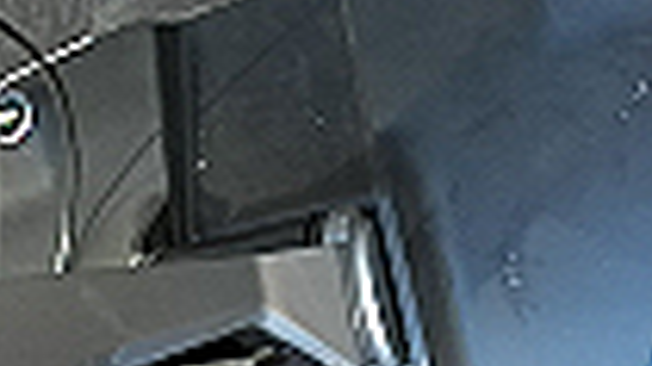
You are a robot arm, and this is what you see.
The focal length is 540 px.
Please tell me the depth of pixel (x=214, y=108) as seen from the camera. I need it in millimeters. 527 mm, roughly.
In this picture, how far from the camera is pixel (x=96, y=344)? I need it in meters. 0.144 m, roughly.
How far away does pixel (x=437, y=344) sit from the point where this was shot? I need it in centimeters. Roughly 38.3 cm.
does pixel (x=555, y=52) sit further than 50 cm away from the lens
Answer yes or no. no
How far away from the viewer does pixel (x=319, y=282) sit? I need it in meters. Maybe 0.290 m.
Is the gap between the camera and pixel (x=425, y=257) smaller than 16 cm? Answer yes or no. no
